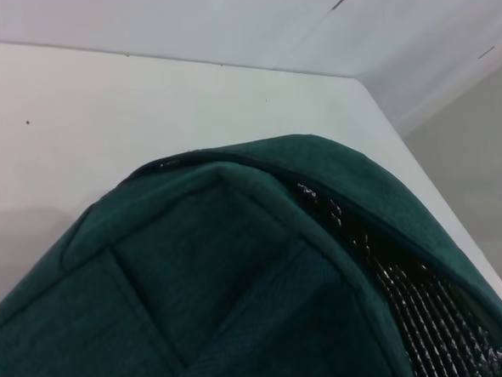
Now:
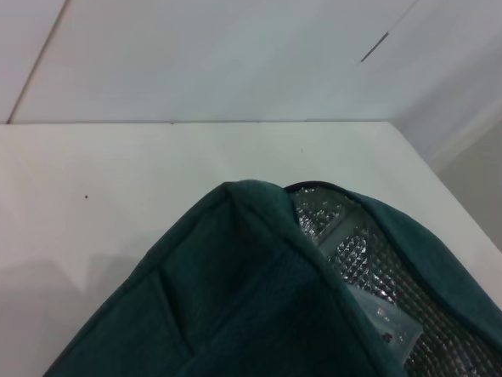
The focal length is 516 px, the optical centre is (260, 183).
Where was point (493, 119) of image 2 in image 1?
[460, 87]
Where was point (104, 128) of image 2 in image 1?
[50, 54]
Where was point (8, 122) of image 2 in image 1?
out of view
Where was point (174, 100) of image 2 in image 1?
[129, 31]
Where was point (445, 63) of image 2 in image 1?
[418, 22]
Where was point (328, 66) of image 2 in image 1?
[297, 11]
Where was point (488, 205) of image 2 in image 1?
[447, 172]
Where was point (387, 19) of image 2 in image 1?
out of view
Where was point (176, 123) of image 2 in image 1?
[131, 57]
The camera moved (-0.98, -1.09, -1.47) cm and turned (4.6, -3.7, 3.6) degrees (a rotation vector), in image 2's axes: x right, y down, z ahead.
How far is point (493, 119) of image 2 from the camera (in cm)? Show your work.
Same point in image 1: (460, 87)
Lens distortion: small
Without the rotation = (460, 87) rotated by (-4.6, 3.7, -3.6) degrees = (491, 114)
Parallax in y = 114 - 119 = -5 px, too small to triangulate
Depth ≈ 146.1 cm
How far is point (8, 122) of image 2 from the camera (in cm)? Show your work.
Same point in image 1: out of view, so can't triangulate
Depth ≈ 36.2 cm
